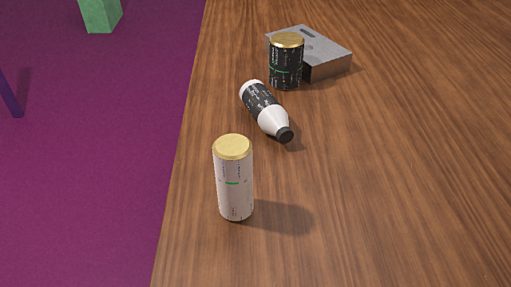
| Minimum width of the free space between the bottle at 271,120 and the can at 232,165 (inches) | 5 |
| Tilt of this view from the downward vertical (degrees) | 49 |
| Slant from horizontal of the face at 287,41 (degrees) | 1 |
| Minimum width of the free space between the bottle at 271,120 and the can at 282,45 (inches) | 2 |
